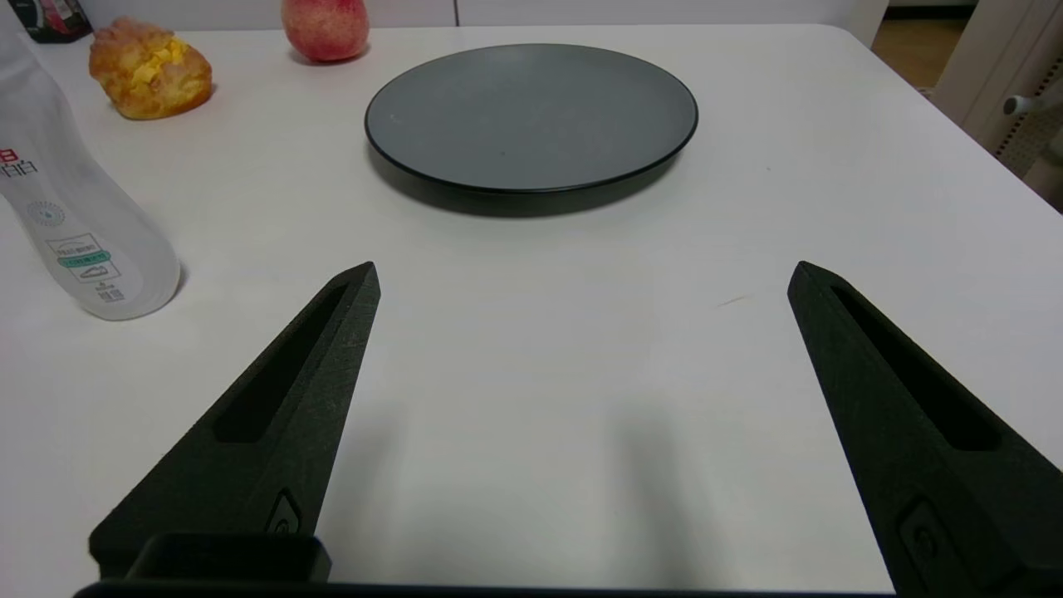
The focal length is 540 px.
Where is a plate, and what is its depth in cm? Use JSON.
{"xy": [529, 117], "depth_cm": 39.3}
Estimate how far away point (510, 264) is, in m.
0.288
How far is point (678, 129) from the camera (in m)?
0.346
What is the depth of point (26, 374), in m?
0.238
